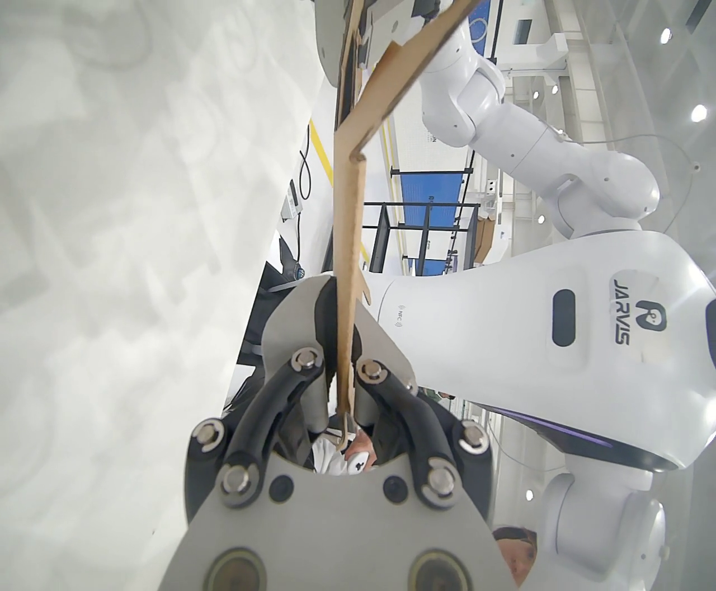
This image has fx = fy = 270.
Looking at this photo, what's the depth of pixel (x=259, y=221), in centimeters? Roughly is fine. 38
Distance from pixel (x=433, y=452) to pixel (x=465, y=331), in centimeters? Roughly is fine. 37
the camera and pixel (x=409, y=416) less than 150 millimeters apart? yep
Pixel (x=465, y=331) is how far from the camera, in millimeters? 396
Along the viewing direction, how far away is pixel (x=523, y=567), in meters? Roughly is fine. 0.51
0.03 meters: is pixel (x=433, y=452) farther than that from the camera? yep
